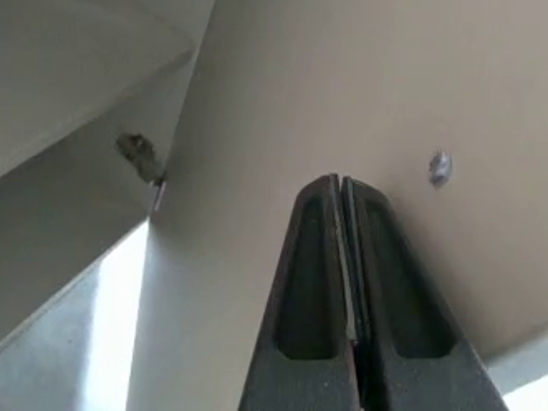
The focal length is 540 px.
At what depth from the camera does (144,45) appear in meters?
0.450

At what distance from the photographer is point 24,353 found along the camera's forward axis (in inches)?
26.73

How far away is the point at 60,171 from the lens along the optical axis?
25.59 inches

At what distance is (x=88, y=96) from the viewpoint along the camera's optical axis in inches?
15.29

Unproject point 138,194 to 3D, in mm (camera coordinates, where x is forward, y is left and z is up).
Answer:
(642, 158, 12)

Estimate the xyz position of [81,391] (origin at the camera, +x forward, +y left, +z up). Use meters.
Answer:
(0.691, 0.244, -0.238)

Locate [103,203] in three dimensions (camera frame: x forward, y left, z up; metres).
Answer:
(0.644, 0.199, 0.003)

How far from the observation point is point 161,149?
0.580m

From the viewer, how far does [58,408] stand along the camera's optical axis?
669 mm

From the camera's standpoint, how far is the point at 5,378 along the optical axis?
0.653 meters

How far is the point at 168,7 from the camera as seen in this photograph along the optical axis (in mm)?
473

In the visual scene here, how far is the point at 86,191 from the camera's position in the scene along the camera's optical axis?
2.129ft
